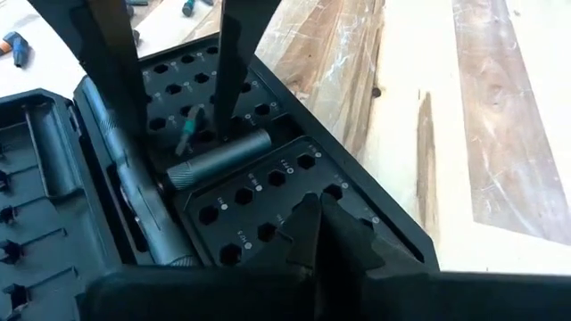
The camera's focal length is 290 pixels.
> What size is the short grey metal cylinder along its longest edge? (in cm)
~4.4 cm
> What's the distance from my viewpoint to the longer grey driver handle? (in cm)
~10.9 cm
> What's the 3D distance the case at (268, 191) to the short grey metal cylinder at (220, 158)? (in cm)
~2.4 cm
